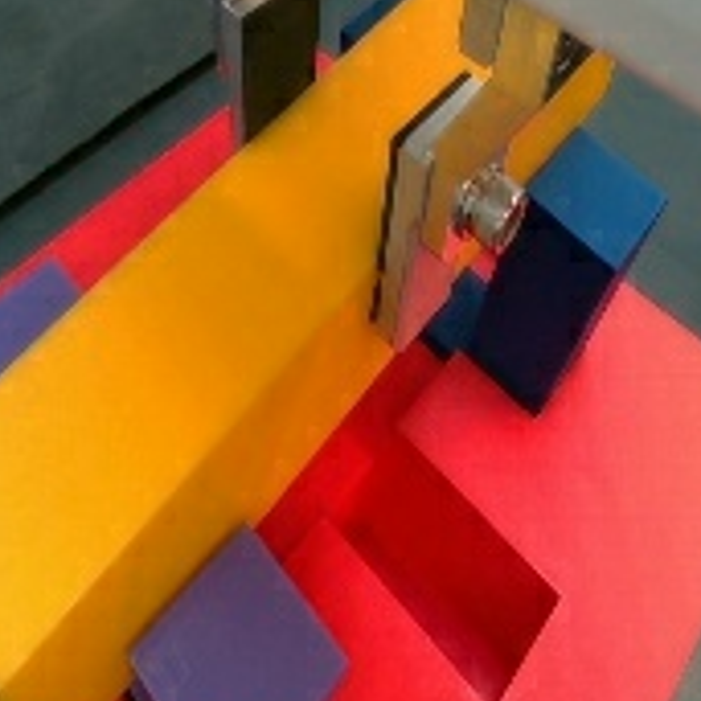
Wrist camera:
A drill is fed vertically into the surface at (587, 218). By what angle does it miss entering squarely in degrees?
4°
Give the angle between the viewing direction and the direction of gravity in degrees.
39°
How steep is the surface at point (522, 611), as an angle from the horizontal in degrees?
86°
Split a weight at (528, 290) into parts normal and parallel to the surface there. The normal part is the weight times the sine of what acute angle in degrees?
0°
